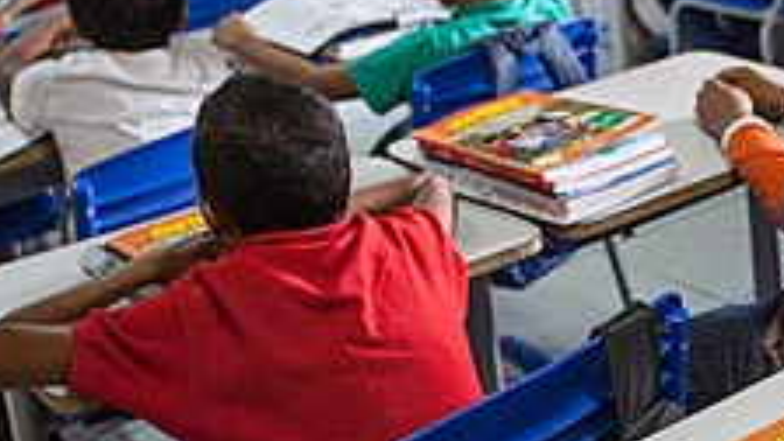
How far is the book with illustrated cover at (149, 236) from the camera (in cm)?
220.6
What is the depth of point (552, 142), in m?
2.348
